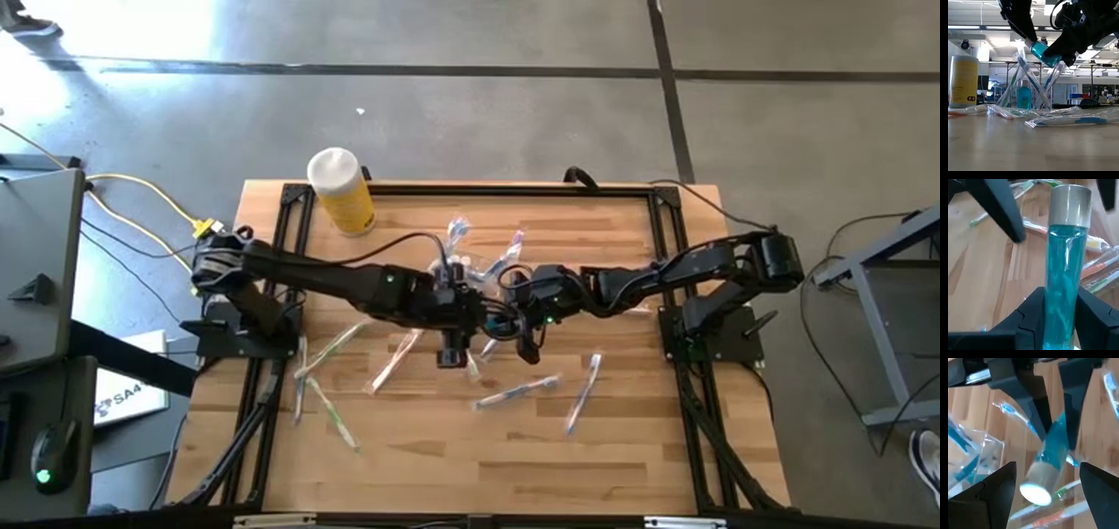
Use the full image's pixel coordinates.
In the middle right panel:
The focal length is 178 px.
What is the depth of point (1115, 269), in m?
0.25
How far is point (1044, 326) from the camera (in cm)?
8.8
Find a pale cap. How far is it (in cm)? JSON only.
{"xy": [1071, 197], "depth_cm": 8.5}
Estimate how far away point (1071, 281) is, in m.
0.09
